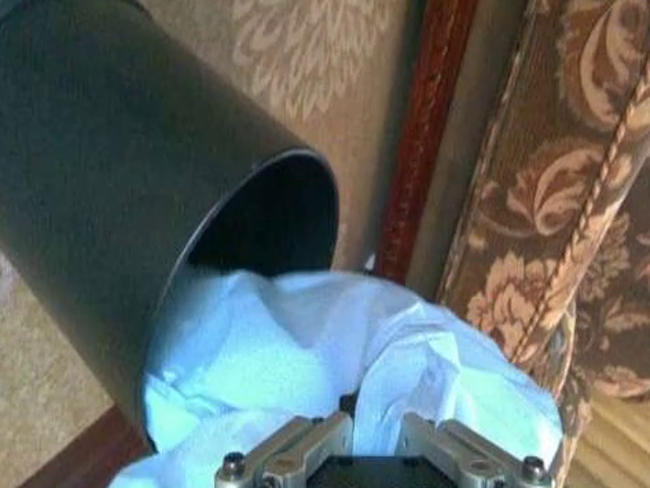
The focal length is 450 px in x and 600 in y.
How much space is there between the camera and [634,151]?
2.024ft

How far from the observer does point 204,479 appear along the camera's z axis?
0.646 ft

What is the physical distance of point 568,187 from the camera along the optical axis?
66.0 cm

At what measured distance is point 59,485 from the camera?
23.88 inches

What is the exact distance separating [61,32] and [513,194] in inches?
24.31

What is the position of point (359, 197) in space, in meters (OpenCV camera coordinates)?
(0.080, -0.079, 1.021)

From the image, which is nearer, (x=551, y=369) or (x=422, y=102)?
(x=422, y=102)

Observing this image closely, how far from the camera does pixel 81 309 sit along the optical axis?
30.7 cm

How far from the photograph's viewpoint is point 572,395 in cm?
147.4

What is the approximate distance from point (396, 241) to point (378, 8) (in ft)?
1.229

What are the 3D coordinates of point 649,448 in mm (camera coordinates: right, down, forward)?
(1817, 859, 2384)

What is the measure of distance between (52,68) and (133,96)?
0.077 m

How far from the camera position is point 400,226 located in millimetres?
974

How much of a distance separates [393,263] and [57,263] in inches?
30.90

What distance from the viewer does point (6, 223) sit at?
35.7 cm

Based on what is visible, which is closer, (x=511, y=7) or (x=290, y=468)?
(x=290, y=468)

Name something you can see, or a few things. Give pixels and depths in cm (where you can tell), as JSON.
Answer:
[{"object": "bin", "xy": [106, 184], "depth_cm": 30.5}, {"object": "bag", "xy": [298, 349]}]

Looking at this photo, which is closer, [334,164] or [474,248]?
[474,248]
